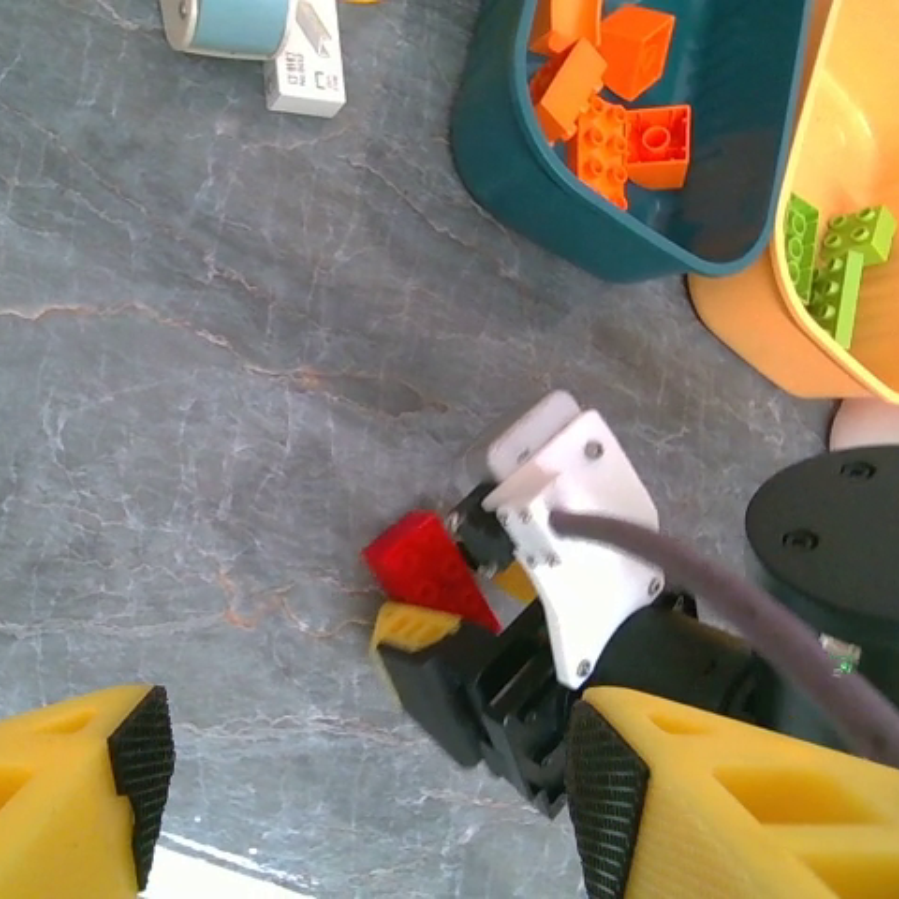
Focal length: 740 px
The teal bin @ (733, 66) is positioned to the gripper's right.
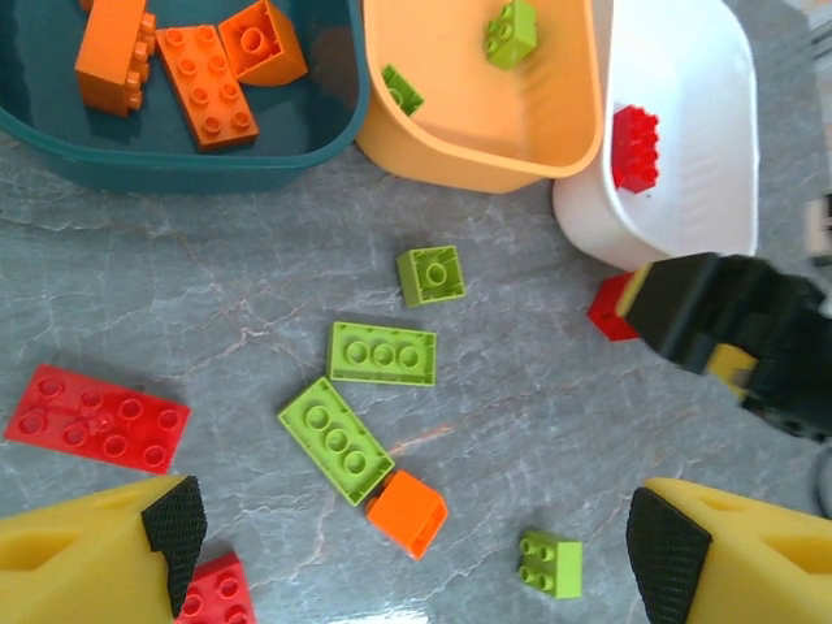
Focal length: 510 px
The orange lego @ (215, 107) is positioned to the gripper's left.
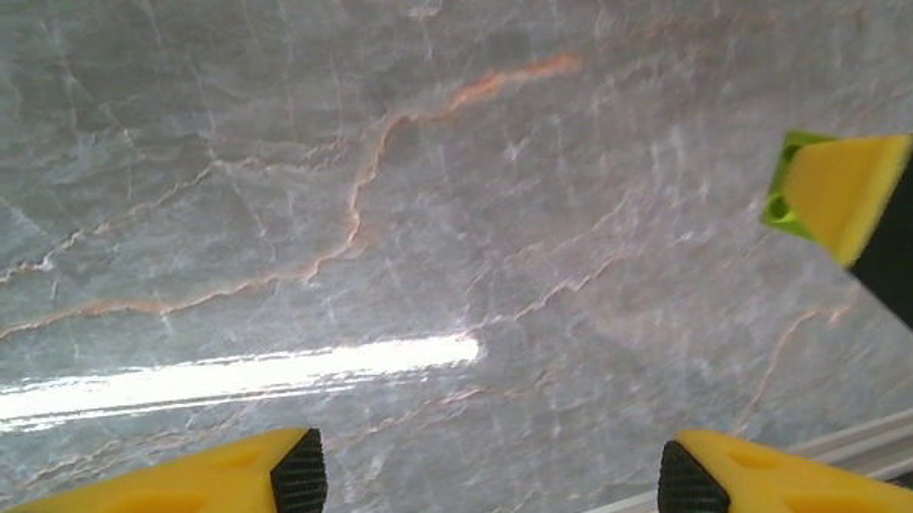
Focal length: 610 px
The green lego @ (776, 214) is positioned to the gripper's right.
